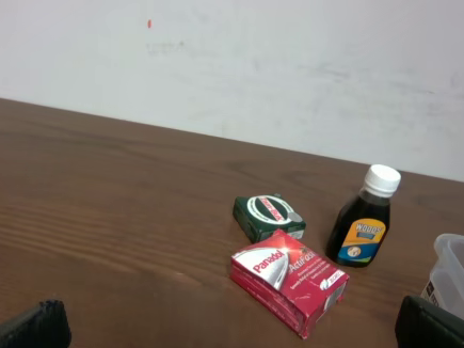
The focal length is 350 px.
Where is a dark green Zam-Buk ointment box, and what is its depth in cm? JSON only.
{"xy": [266, 215], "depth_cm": 38.8}
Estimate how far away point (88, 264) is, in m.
0.325
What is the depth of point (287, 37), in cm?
51.8
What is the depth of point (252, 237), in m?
0.383
